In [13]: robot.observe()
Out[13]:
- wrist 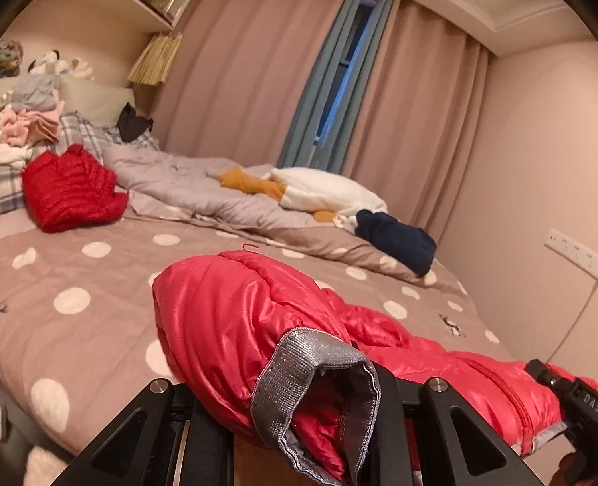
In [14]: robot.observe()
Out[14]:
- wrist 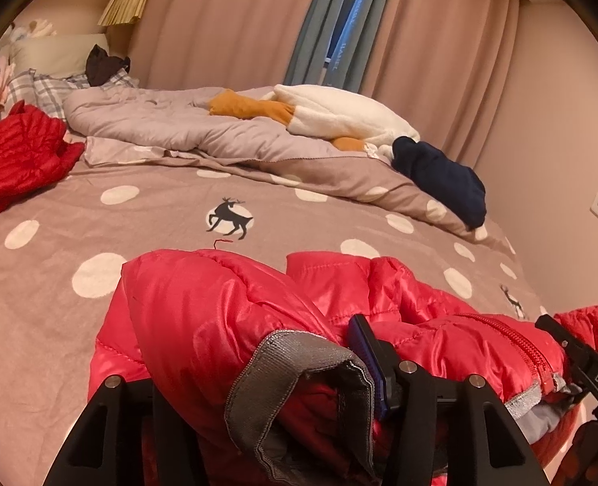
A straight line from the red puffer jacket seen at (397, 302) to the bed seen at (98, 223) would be 35.5 cm long.
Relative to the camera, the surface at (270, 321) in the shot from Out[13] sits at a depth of 7.1 cm.
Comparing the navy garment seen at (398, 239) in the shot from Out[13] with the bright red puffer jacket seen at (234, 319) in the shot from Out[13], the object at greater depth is the navy garment.
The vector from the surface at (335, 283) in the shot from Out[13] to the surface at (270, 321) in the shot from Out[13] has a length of 55.1 cm.
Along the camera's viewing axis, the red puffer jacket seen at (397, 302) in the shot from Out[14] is 16.8 cm out.
